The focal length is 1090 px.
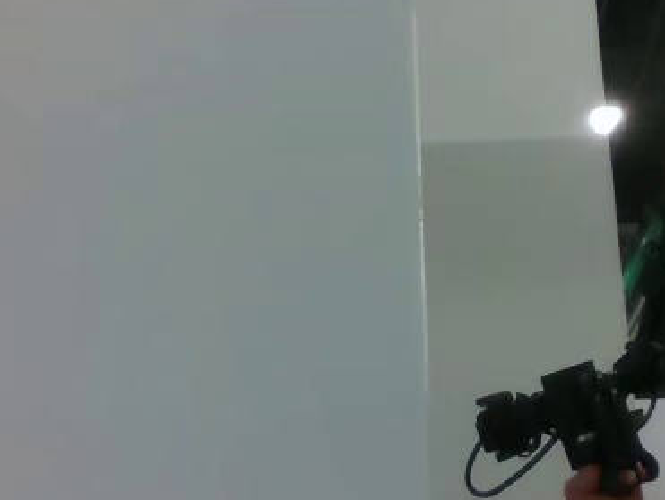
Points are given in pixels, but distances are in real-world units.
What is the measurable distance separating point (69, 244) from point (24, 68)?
172 mm

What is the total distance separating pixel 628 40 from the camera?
4.485m

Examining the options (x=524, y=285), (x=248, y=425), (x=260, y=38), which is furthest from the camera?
(x=524, y=285)

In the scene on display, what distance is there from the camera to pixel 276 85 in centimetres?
96.0

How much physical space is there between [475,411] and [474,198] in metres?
0.377

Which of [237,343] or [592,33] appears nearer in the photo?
[237,343]

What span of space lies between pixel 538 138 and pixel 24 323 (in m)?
1.239

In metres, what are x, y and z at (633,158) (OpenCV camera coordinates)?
(1.303, -0.396, 4.700)

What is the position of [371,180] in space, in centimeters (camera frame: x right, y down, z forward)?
(3.3, -5.9, 92.4)

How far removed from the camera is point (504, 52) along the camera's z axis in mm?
1997

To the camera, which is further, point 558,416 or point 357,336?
point 558,416

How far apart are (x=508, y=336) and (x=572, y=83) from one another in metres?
0.497

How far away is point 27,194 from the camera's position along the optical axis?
925mm

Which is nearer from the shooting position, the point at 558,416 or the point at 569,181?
the point at 558,416

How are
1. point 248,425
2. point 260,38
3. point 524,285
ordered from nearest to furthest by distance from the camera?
point 248,425 < point 260,38 < point 524,285

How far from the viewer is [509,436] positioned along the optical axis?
1043mm

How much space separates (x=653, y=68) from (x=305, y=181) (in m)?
4.064

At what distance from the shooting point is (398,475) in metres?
0.830

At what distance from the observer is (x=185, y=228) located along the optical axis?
911mm

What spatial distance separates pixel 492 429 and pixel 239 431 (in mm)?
305

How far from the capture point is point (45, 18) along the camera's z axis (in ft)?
3.236

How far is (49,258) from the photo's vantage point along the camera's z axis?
904mm

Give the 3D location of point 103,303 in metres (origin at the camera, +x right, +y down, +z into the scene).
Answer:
(-0.185, 0.044, 0.889)
